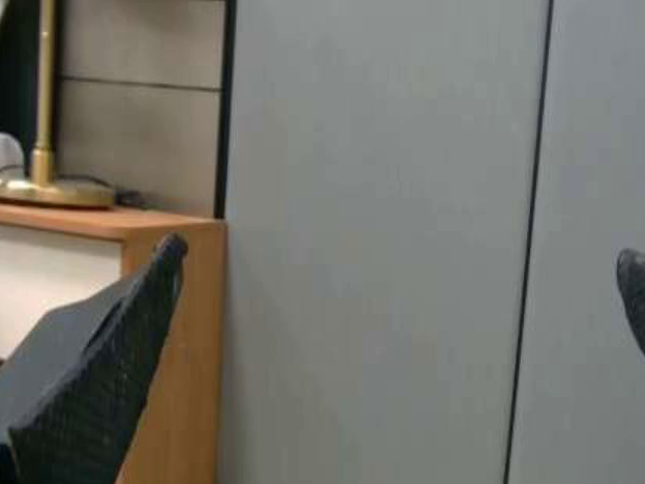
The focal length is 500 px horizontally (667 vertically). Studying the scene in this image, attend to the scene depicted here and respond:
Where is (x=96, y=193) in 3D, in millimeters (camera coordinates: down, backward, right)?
(-59, -863, -369)

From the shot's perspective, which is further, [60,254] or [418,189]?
[418,189]

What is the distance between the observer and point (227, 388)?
979 millimetres

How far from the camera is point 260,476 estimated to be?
96.4 centimetres

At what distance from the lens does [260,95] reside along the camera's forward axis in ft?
3.079

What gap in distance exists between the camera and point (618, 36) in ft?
2.475

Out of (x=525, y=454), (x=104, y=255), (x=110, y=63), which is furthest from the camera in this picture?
(x=110, y=63)

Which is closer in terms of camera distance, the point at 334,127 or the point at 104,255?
the point at 104,255

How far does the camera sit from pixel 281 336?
3.090ft

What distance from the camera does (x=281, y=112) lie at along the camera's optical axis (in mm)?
928

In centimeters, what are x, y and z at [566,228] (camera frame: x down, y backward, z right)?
(-1.6, -78.4, 39.2)

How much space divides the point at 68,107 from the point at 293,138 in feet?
1.550

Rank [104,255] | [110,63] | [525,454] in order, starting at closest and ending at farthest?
[104,255]
[525,454]
[110,63]

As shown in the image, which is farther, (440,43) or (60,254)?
(440,43)

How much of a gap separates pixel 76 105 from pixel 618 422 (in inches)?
42.73

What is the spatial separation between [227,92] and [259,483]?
554 millimetres

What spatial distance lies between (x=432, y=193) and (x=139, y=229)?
459mm

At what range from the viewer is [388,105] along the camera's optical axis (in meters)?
0.868

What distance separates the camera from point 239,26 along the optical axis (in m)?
0.945

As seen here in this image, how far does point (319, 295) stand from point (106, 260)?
0.369 meters

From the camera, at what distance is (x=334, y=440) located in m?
0.916

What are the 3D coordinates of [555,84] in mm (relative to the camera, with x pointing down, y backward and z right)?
(-188, -784, 371)

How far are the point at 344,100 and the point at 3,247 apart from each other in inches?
21.05
